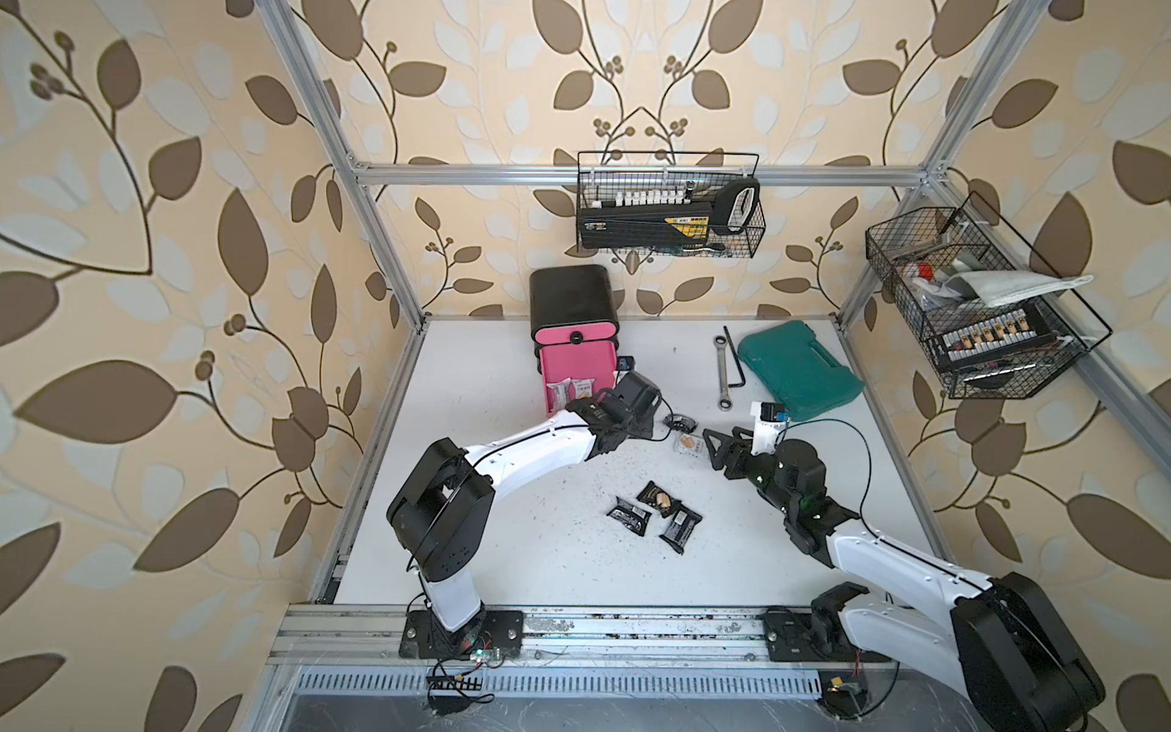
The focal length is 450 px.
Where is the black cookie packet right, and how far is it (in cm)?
(677, 531), 85.6 cm
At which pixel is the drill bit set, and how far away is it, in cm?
(991, 337), 68.6 cm
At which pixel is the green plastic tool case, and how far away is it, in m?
(804, 377), 1.085 m
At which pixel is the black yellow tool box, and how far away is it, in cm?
(693, 215), 82.3 cm
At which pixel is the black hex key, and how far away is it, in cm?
(725, 328), 120.0 cm
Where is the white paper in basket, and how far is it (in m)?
(994, 288), 0.648 m
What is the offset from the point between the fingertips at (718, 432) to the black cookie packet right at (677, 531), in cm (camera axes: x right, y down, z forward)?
-7.8, 18.9, -0.1
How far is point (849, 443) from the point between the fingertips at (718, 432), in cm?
22.3
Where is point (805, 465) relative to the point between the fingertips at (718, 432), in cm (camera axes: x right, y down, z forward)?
7.0, 1.5, -21.4
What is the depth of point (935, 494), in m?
0.95
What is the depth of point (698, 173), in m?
0.91
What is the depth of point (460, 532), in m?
0.45
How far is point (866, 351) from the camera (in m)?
1.21
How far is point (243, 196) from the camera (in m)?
0.68
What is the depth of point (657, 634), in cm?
76.5
